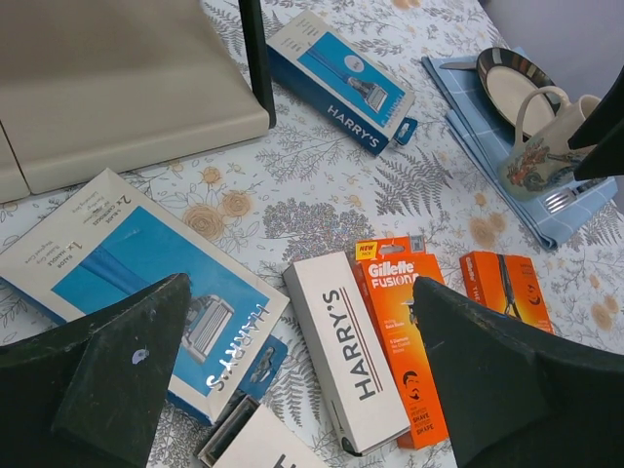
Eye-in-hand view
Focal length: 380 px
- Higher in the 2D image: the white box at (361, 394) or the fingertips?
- The fingertips are higher in the 2D image.
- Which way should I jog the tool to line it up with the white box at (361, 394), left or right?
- The white box at (361, 394)? right.
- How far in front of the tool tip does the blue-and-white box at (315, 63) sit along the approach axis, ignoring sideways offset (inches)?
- About 14.9 in.
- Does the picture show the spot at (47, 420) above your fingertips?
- No.
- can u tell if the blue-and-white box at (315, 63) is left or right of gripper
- Should be right.
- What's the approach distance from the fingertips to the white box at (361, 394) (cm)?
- That'd be 2.1 cm.
